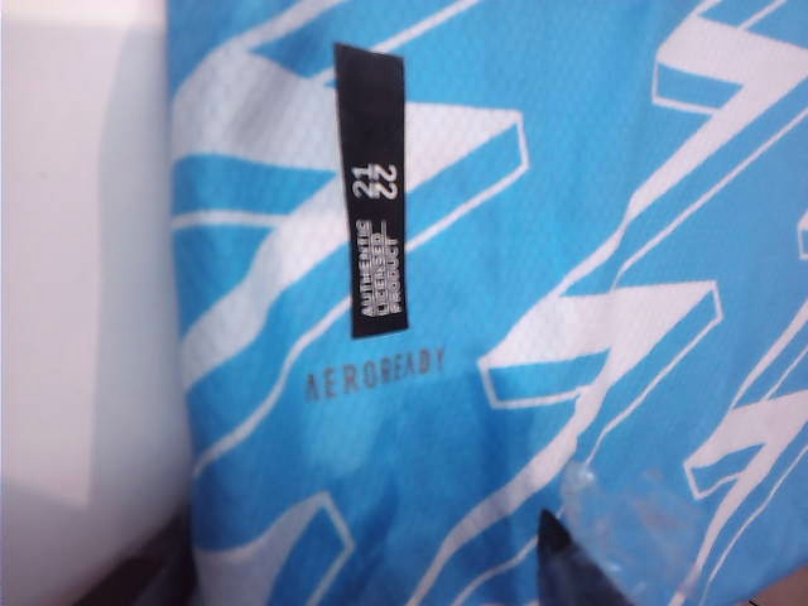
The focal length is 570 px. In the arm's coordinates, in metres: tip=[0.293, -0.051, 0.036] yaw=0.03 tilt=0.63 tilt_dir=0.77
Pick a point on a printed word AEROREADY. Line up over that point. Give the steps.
Printed word AEROREADY: pixel (376, 375)
Going straight down, the gripper lands at: (330, 501)
Gap right in the picture: about 0.011 m
Gap up in the picture: about 0.023 m
Picture right, in the arm's axes = (cos(yaw), sin(yaw)) = (cos(0.03), sin(0.03)) = (1.000, 0.030)
Picture up, in the arm's axes = (-sin(yaw), cos(yaw)) = (-0.030, 1.000)
Move = gap right * picture right + gap up * picture up = 0.011 * (1.000, 0.030) + 0.023 * (-0.030, 1.000) = (0.010, 0.023) m
Goal = tip + move = (0.293, -0.051) + (0.010, 0.023) = (0.303, -0.028) m
Length of the move = sqrt(0.010^2 + 0.023^2) = 0.025 m
Lined up before the move (within 0.02 m)? 0.025 >= 0.02, so no
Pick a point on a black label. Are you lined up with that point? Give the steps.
Black label: pixel (371, 191)
Going straight down, the gripper lands at: (330, 501)
Gap right in the picture: about 0.008 m
Gap up in the picture: about 0.057 m
Picture right, in the arm's axes = (cos(yaw), sin(yaw)) = (cos(0.03), sin(0.03)) = (1.000, 0.030)
Picture up, in the arm's axes = (-sin(yaw), cos(yaw)) = (-0.030, 1.000)
Move = gap right * picture right + gap up * picture up = 0.008 * (1.000, 0.030) + 0.057 * (-0.030, 1.000) = (0.006, 0.057) m
Goal = tip + move = (0.293, -0.051) + (0.006, 0.057) = (0.299, 0.006) m
Length of the move = sqrt(0.006^2 + 0.057^2) = 0.057 m
Lined up (within 0.02 m)? 0.057 >= 0.02, so no
